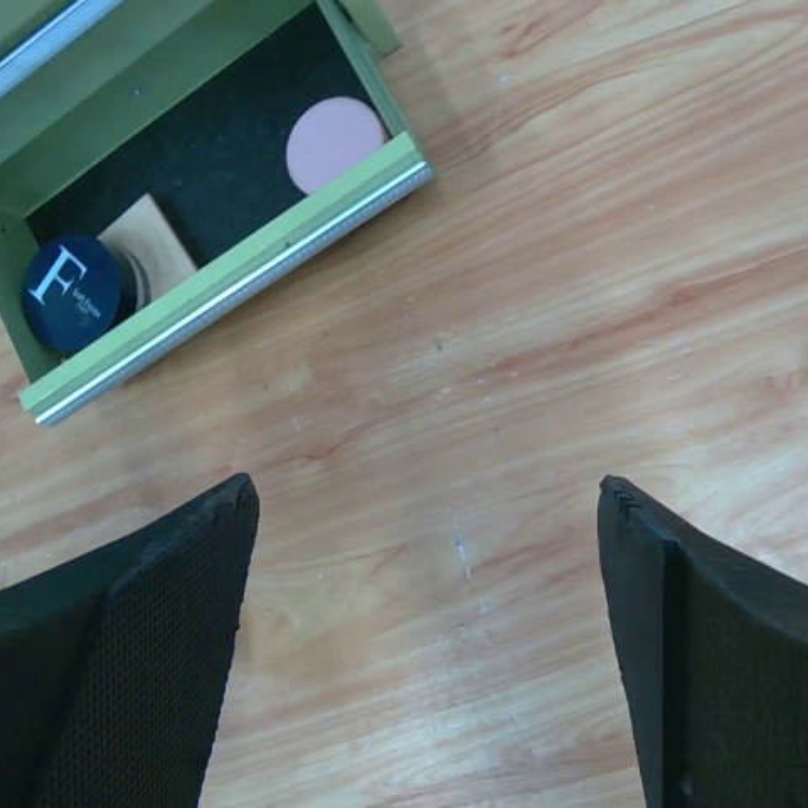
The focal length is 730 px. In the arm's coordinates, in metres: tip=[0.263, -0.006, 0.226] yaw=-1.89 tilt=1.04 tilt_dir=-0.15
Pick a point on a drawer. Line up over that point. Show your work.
Drawer: at (0, 209)
Going straight down, the gripper lands at: (567, 504)
Offset right in the picture ≈ -0.324 m
Offset up in the picture ≈ 0.172 m
Picture right, in the arm's axes = (cos(yaw), sin(yaw)) = (cos(-1.89), sin(-1.89)) = (-0.314, -0.949)
Picture up, in the arm's axes = (-sin(yaw), cos(yaw)) = (0.949, -0.314)
Move = offset right * picture right + offset up * picture up = -0.324 * (-0.314, -0.949) + 0.172 * (0.949, -0.314) = (0.265, 0.253) m
Goal = tip + move = (0.263, -0.006) + (0.265, 0.253) = (0.528, 0.247) m
Distance to move = sqrt(0.265^2 + 0.253^2) = 0.366 m
Lined up before the move (within 0.02 m)? 0.366 >= 0.02, so no
